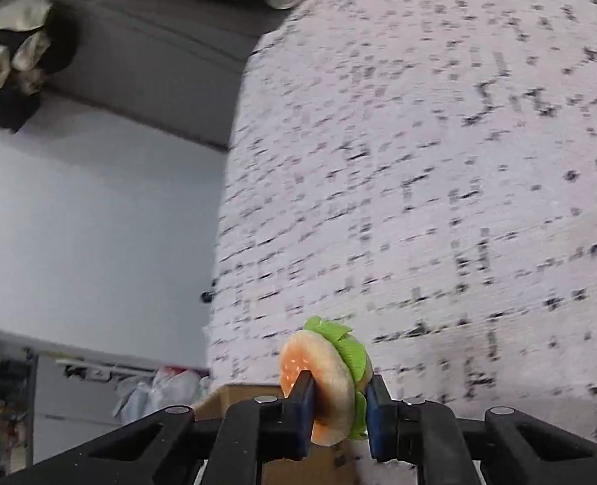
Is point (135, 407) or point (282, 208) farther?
point (135, 407)

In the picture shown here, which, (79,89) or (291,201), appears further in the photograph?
(79,89)

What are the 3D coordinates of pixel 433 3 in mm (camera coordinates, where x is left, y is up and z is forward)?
(-112, 215, 305)

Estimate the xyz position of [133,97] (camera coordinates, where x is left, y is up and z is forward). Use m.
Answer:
(0.639, 0.565, 1.423)

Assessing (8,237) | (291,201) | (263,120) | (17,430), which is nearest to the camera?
(291,201)

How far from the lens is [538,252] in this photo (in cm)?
18.1

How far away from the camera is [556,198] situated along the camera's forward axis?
0.585 ft

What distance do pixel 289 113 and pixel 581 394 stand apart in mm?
422

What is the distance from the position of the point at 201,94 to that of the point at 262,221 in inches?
45.00

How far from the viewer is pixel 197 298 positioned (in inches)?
58.02

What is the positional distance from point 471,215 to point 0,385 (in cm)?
285.9

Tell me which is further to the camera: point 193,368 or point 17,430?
point 17,430

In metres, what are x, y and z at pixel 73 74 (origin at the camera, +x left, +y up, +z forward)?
(0.845, 0.637, 1.273)

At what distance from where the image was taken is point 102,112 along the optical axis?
4.785 feet

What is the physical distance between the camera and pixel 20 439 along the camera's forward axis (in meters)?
1.852

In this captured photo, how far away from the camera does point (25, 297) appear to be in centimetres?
111.3

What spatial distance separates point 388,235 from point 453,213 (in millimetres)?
57

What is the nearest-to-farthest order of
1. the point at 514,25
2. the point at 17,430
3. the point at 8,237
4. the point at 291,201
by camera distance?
the point at 514,25 → the point at 291,201 → the point at 8,237 → the point at 17,430

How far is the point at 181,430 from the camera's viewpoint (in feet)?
0.264

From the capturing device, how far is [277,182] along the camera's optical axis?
450 mm

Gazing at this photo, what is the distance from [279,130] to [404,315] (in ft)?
1.007

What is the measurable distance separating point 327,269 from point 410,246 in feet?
0.294

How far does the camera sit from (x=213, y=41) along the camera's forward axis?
47.02 inches
